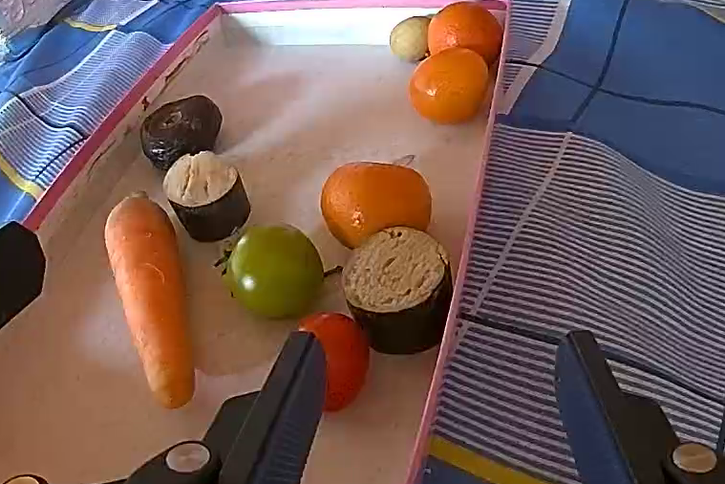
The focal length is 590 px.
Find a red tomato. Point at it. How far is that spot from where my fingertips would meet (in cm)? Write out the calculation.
Where the fingertips would meet: at (442, 348), depth ≈ 12.9 cm
Red tomato: at (343, 357), depth ≈ 17.0 cm
Forward = object depth − fingertip depth = 17.0 − 12.9 = 4.1 cm
Right of the fingertips ≈ -3.0 cm
Down from the fingertips ≈ 1.5 cm
Distance = √(forward² + right² + down²) = √(4.1² + (-3.0)² + 1.5²) = 5.3 cm
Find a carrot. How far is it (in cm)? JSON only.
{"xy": [152, 295], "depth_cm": 18.8}
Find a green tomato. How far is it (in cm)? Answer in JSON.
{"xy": [273, 271], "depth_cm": 19.2}
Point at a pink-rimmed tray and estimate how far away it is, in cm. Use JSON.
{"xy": [389, 444], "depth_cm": 16.8}
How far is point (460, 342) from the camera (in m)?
0.194
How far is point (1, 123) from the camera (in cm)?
33.2
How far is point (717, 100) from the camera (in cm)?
28.3
